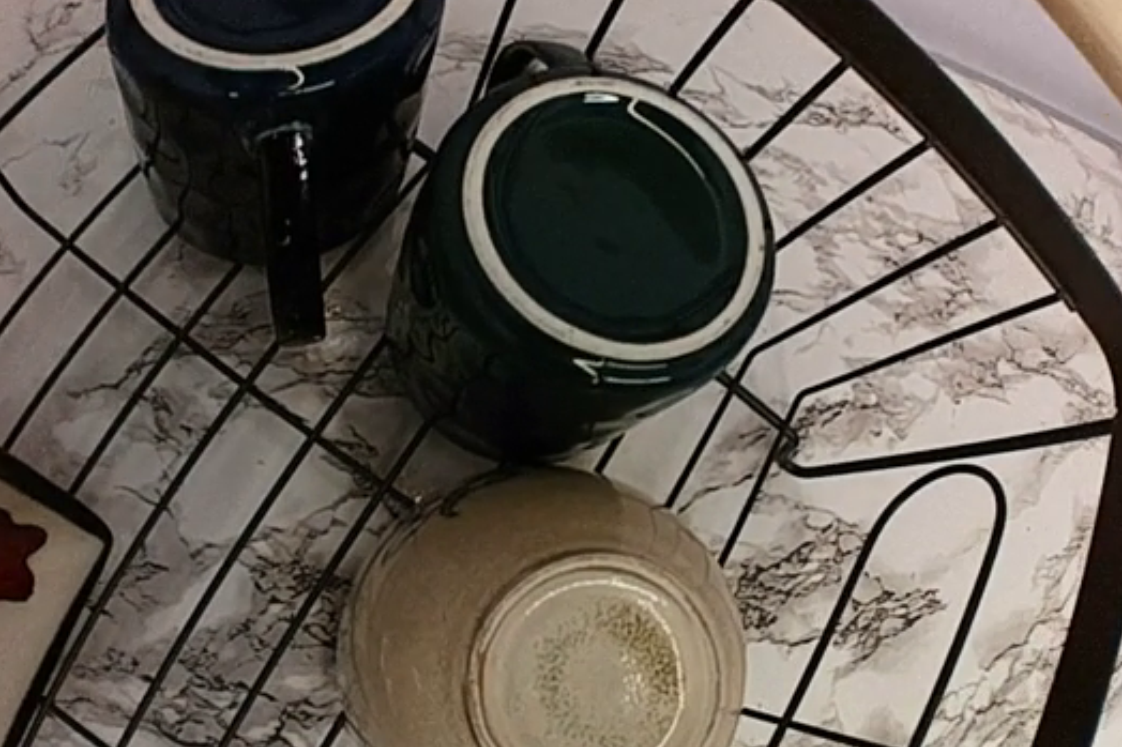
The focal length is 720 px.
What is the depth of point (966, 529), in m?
0.33
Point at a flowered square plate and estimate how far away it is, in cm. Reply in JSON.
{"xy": [26, 546], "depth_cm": 13.9}
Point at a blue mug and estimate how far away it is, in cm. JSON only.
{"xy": [270, 61], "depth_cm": 11.9}
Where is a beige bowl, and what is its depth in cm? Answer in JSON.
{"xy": [540, 647], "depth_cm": 15.1}
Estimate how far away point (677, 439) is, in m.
0.27
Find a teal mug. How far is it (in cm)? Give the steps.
Position in the image: (583, 268)
Endpoints: (420, 196), (736, 354)
Span in the image = sqrt((736 - 420)**2 + (354 - 196)**2) = 353 px
Real span ~ 7.6 cm
Depth = focal length * real span / span in the image = 720 * 7.6 / 353 = 15.5 cm
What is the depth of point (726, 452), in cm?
27.7
